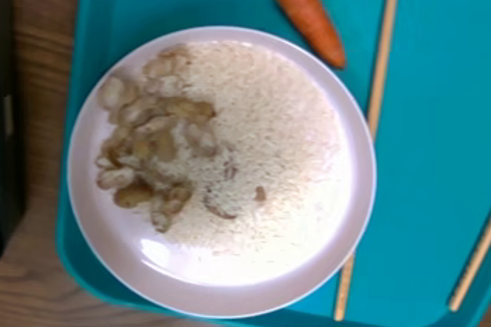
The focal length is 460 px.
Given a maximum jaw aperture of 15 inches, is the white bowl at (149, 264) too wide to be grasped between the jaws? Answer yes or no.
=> no
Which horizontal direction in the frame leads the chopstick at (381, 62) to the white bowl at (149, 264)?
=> left
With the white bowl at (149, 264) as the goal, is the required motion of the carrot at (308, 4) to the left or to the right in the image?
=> left
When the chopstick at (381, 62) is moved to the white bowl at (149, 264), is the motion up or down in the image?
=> down
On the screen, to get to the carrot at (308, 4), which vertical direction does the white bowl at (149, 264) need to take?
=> up
